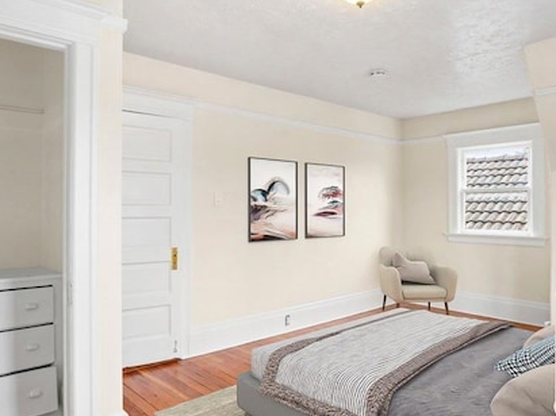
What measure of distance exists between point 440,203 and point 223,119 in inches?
131

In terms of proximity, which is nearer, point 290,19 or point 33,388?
point 33,388

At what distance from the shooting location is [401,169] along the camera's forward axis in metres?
6.44

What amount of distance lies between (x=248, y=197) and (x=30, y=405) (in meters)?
2.62

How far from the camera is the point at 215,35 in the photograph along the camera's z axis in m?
3.20

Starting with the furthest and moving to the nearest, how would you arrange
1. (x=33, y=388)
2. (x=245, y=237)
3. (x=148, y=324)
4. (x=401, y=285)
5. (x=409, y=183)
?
(x=409, y=183) > (x=401, y=285) > (x=245, y=237) > (x=148, y=324) > (x=33, y=388)

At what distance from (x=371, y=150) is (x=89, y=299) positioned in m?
4.61

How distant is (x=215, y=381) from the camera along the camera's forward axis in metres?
3.34

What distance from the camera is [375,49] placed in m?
3.59

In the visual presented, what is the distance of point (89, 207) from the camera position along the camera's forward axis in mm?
2057

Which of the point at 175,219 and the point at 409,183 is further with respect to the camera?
the point at 409,183

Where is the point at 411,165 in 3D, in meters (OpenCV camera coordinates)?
(1.86, -0.60, 6.33)

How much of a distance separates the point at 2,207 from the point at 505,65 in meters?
4.35

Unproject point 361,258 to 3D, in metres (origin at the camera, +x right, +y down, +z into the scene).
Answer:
(1.08, 0.67, 5.81)

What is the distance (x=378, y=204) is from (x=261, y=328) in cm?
255

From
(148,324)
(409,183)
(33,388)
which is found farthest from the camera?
(409,183)

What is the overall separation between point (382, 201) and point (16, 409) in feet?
16.2

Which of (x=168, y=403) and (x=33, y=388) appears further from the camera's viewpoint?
(x=168, y=403)

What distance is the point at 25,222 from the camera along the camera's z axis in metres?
2.99

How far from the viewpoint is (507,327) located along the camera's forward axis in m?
3.11

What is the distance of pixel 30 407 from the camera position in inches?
97.1

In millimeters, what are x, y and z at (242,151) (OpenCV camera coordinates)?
(-373, -573, 4351)

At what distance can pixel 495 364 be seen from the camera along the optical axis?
2373mm
